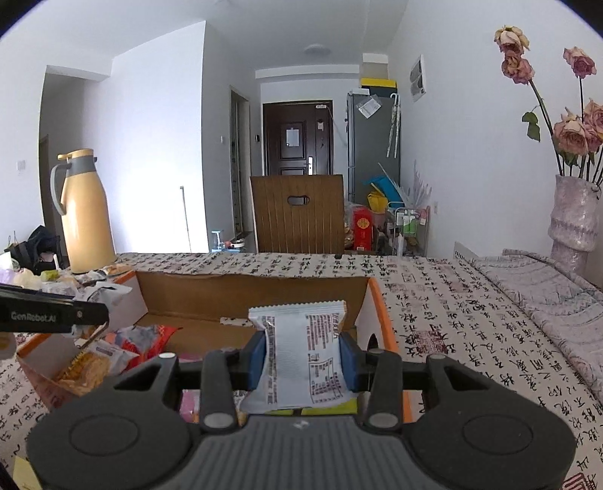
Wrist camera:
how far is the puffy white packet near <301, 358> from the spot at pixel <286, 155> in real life 4.79 m
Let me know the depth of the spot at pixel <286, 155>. 4.46 m
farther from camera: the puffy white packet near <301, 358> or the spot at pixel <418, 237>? the spot at pixel <418, 237>
